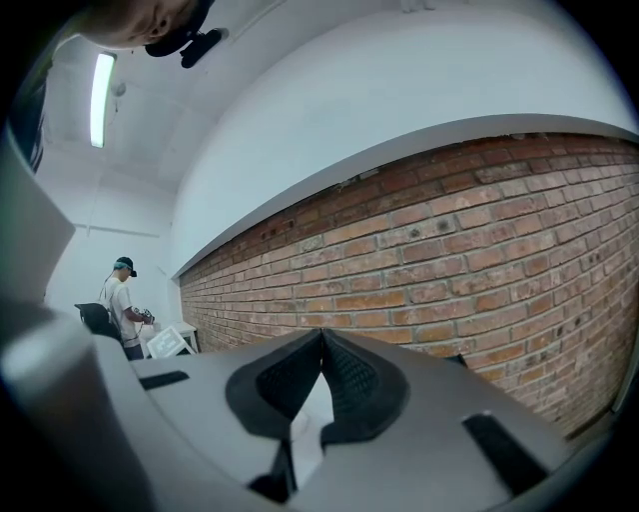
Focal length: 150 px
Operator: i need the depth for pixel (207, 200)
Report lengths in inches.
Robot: ~37.6 in
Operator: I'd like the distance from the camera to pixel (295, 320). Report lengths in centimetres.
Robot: ~60.5 cm
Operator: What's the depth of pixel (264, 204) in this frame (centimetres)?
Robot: ~55.5 cm
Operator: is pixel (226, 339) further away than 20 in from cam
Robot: Yep
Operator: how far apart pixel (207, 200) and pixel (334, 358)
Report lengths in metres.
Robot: ~1.325 m
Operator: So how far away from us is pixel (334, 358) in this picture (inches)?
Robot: ~3.5 in
